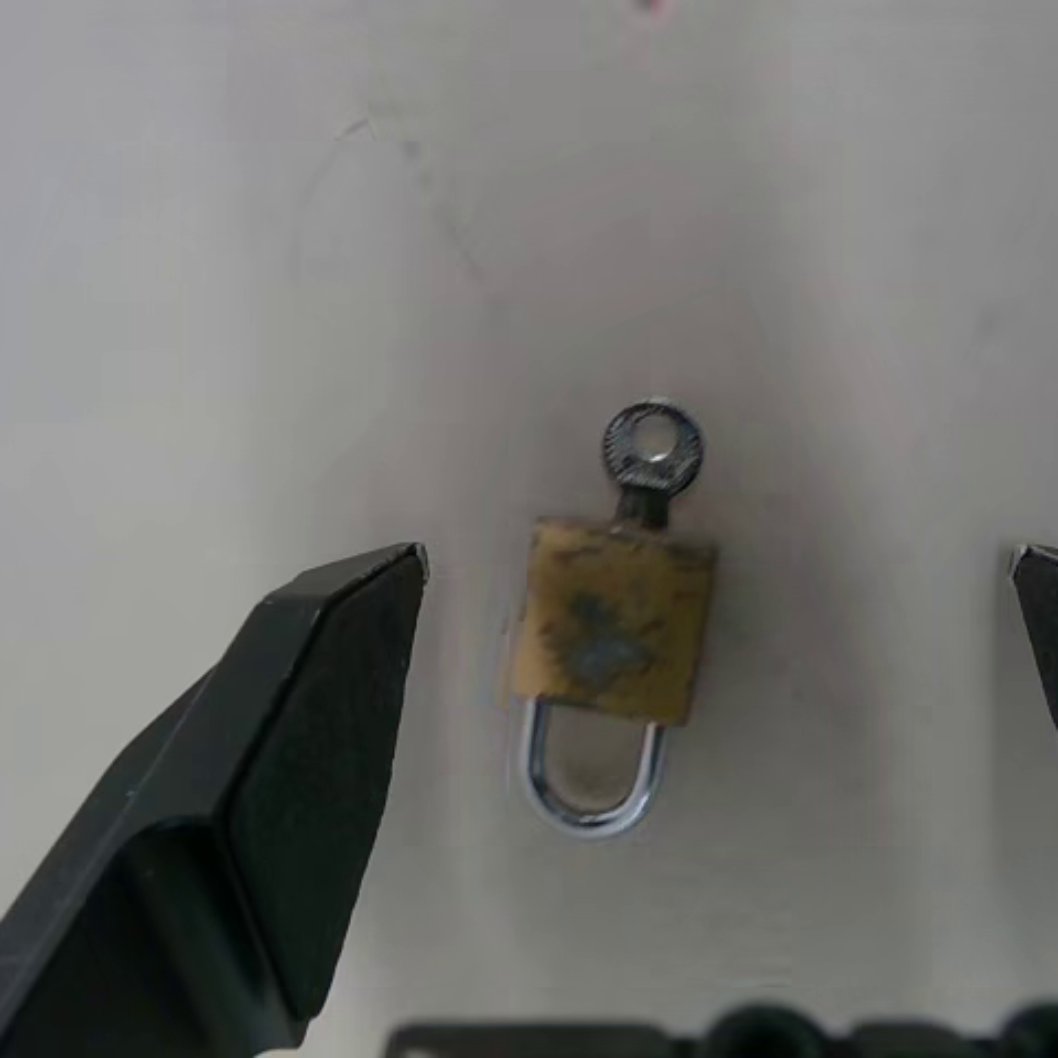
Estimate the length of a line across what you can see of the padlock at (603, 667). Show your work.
True size ≈ 5.6 cm
Edges: (574, 833), (651, 401)
Size in pixels = √((651 - 574)² + (833 - 401)²) = 439 px
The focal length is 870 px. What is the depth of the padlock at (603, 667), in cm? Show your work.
Distance from the camera = focal length × true size / size in pixels = 870 × 5.6 / 439 = 11.1 cm
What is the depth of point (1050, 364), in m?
0.103
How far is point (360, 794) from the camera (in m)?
0.082
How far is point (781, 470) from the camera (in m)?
0.107
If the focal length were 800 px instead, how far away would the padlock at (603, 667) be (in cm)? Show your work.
Distance from the camera = focal length × true size / size in pixels = 800 × 5.6 / 439 = 10.2 cm
